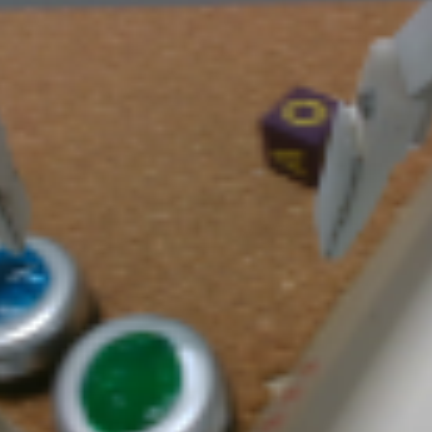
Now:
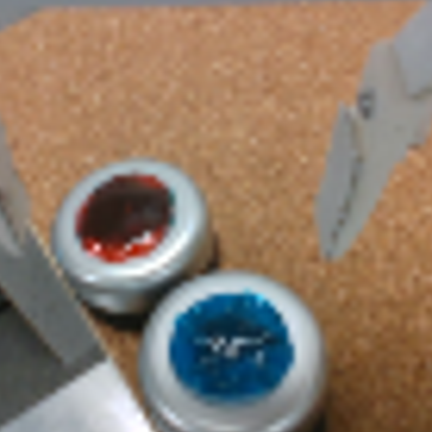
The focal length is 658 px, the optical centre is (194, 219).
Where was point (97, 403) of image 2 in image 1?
out of view
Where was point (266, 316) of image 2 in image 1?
[24, 254]
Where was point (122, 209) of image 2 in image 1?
out of view
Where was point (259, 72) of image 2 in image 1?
[11, 116]
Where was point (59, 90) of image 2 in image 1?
out of view
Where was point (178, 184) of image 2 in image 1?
out of view
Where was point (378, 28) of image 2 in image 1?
[97, 67]
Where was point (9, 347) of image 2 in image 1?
out of view
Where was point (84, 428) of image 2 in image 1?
out of view
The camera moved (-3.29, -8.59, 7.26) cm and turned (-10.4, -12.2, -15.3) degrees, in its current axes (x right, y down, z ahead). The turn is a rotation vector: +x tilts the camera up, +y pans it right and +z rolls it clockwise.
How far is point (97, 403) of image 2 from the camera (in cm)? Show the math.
Same point in image 1: out of view, so can't triangulate
Depth ≈ 73.3 cm
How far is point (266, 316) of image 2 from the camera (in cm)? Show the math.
Same point in image 1: (24, 254)
Lens distortion: small
Corrected for the turn = (24, 254) rotated by (10.4, 12.2, 15.3) degrees = (178, 109)
Shift in y = 109 − 316 = -207 px
Pixels from centre = 109 − 219 = -110 px
Depth = (focal length × move down − pixels from centre × move ahead) ÷ shift = (658 × (-8.59) − (-110) × 7.26) ÷ (-207) = (-5652.22 − (-798.6)) ÷ (-207) = -4853.62 ÷ (-207) = 23.4 cm
